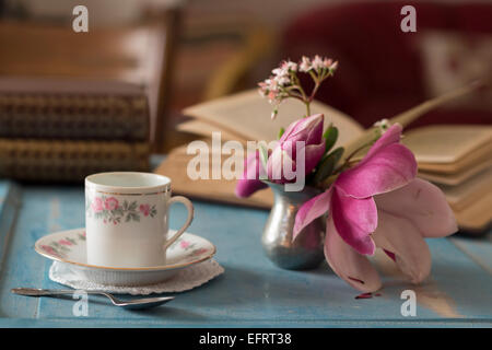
how long the white saucer is?
about 12.5 cm
I need the length of the lace doily.
about 12.1 cm
how wide would u say the white teacup is
about 6.8 cm
Actual length of the silver spoon, please.
about 10.3 cm
What's the biggest dimension of the cup and saucer set?
about 12.3 cm
